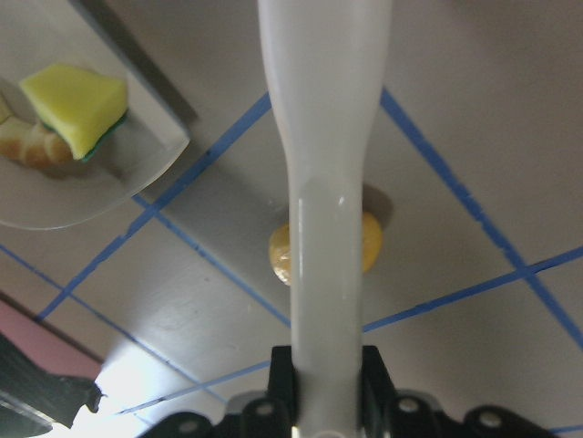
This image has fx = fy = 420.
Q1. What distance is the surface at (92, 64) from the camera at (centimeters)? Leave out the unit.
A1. 31.7

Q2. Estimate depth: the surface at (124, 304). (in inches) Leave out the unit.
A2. 21.1

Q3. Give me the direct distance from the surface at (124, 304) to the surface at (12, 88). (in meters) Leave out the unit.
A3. 0.285

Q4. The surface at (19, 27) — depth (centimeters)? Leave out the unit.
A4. 31.2

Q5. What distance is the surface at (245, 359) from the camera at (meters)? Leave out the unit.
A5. 0.548

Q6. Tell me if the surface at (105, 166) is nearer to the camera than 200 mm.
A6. No

